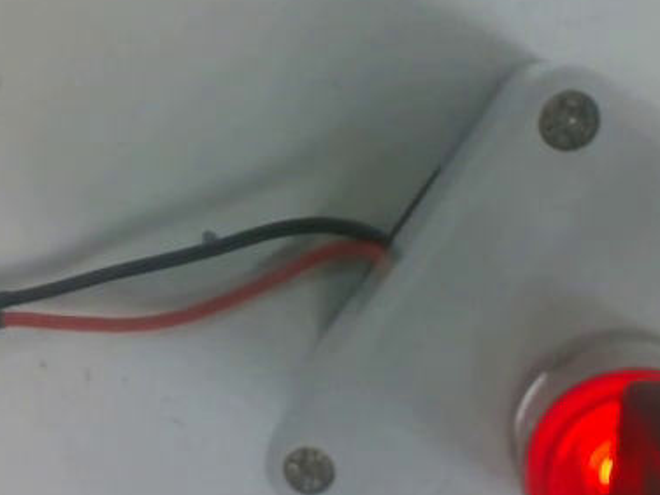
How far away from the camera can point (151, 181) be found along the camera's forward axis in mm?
208

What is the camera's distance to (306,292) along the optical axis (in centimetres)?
20.9

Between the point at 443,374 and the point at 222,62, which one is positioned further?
the point at 222,62

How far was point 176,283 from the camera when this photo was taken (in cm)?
21.1

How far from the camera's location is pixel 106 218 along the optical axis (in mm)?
210

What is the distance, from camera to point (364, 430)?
0.142 metres

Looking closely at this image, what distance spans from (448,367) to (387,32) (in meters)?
0.082

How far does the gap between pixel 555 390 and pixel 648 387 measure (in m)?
0.021

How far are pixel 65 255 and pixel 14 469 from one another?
0.049 meters

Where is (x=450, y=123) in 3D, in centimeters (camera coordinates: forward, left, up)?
(20.0, -2.2, 2.3)

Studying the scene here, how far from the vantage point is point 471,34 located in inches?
7.76

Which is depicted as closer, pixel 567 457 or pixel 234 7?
pixel 567 457

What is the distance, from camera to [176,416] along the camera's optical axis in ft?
0.711

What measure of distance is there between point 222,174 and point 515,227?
0.085 meters

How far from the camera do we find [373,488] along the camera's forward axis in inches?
5.64

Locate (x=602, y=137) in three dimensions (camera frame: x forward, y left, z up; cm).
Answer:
(13.1, -3.3, 1.3)

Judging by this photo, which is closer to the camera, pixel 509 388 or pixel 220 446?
pixel 509 388

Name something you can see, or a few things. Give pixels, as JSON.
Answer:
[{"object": "wires", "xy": [179, 281]}]
